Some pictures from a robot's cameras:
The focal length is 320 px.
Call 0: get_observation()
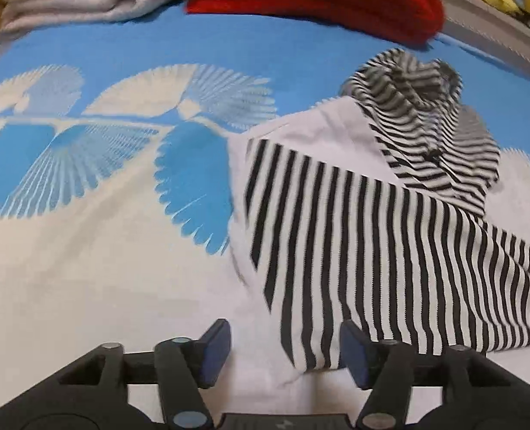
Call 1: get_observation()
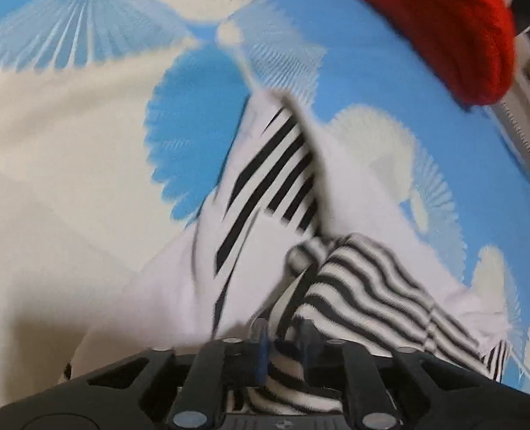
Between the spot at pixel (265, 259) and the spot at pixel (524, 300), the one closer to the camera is the spot at pixel (265, 259).
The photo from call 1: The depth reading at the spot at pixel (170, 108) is 21.7 centimeters.
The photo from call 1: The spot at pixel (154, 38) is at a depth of 23.0 centimeters.
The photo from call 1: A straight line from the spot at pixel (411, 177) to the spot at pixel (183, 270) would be 29.3 centimeters long.
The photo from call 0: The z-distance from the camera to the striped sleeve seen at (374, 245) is 28.1 centimeters.
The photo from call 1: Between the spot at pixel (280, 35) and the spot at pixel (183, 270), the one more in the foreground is the spot at pixel (183, 270).
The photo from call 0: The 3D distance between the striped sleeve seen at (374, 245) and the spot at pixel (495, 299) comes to 14.5 centimeters.
